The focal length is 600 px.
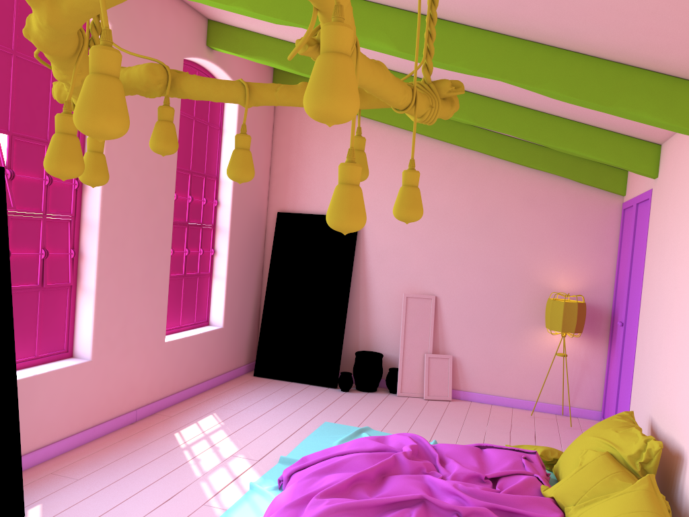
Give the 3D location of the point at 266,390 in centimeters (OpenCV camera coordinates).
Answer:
(-95, 151, 725)

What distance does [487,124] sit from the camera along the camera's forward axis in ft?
18.2

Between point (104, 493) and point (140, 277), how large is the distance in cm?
209

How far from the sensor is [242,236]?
7.60 meters

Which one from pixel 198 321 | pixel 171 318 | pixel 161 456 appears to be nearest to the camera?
pixel 161 456

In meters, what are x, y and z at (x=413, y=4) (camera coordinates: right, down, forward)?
(0.44, -1.65, 3.77)

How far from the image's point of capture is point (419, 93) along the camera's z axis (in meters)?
2.01

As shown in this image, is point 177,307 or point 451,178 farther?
point 451,178

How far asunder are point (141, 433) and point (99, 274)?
4.97ft

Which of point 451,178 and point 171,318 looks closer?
point 171,318

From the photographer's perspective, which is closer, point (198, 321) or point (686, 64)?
point (686, 64)

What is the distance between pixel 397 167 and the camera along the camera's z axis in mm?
7707

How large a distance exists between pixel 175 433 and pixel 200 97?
13.4 ft

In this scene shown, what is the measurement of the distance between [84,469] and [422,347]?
13.9 feet

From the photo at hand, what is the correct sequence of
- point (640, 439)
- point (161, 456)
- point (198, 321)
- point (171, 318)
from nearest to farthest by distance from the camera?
point (640, 439) < point (161, 456) < point (171, 318) < point (198, 321)

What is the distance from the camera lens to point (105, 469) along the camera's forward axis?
4594mm

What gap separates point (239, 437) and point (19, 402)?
1908 millimetres

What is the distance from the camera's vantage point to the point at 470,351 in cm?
749

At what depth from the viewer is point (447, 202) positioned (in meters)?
7.53

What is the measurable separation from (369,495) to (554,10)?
295 cm

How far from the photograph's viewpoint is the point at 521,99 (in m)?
5.24

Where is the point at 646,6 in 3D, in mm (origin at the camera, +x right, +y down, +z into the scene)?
(1388, -1190, 2744)

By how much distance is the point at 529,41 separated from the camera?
12.1 feet
